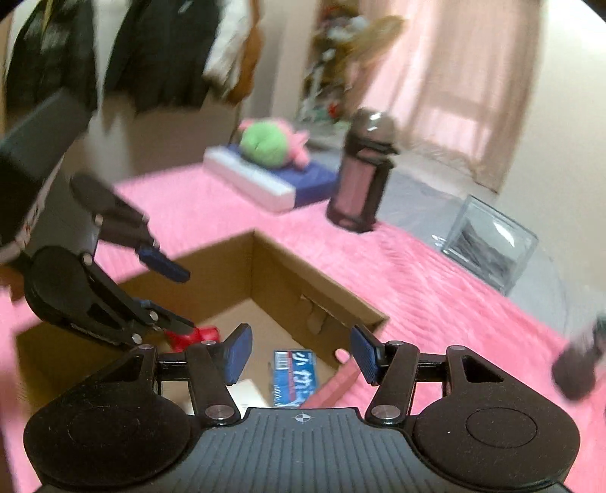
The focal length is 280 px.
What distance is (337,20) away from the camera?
162.5 cm

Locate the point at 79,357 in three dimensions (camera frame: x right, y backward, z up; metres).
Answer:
(-0.246, -0.233, -0.108)

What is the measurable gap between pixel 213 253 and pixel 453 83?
78.78 inches

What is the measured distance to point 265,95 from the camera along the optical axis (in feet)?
5.298

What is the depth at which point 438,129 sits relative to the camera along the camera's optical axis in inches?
65.28

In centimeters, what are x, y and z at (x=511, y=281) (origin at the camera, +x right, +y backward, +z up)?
(51.3, -54.9, -5.0)

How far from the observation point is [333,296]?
29.2cm

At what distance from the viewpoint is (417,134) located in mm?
1769

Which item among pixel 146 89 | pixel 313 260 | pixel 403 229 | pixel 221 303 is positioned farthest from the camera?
pixel 146 89

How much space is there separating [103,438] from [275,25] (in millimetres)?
1958

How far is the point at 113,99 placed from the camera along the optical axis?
1.055 meters

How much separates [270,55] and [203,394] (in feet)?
6.269

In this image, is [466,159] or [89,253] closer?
[89,253]

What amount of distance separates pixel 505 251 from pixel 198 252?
0.670 m

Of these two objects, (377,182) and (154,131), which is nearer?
(377,182)

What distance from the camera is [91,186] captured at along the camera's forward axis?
6.33 inches

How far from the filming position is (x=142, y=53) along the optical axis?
752mm

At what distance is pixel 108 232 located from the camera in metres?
0.175

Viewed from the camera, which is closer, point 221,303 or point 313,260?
point 221,303

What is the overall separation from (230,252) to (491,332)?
0.463m

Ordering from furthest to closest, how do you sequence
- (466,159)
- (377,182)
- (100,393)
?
1. (466,159)
2. (377,182)
3. (100,393)

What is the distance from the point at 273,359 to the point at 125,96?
1.517m

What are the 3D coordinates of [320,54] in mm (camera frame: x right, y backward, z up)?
(128, -1469, 1325)
